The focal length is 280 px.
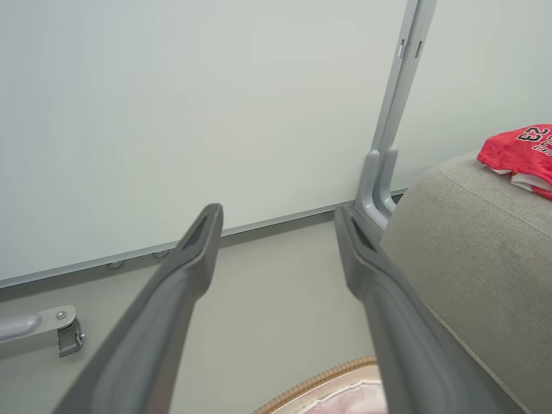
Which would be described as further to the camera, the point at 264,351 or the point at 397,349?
the point at 264,351

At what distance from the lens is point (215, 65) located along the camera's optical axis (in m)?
0.511

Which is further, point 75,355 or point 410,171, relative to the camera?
point 410,171

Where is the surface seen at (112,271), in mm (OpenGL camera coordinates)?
(-412, -162, -689)

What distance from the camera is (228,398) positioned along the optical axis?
18.96 inches

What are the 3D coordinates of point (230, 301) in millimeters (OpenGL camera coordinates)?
(-107, -222, -647)

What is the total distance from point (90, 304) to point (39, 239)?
0.603 feet

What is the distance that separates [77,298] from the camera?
61.9cm

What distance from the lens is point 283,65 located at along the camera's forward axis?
1.844ft

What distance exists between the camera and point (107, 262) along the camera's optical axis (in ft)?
2.053

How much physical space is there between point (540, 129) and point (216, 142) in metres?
0.555

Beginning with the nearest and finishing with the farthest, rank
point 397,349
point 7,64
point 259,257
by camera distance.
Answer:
point 397,349 < point 7,64 < point 259,257

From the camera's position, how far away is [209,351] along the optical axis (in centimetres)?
54.9

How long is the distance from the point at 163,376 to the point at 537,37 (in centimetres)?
121.6

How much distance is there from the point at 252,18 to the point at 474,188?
0.472 meters

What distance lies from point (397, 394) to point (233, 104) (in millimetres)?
567

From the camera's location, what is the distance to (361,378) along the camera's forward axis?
41.7 centimetres

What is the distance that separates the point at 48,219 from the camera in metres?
0.521

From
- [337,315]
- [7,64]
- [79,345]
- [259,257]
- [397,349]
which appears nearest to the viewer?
[397,349]

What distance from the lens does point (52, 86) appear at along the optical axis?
1.392 feet

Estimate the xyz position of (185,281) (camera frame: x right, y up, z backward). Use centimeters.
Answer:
(-2.6, -2.1, -7.9)

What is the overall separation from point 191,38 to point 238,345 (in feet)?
1.907
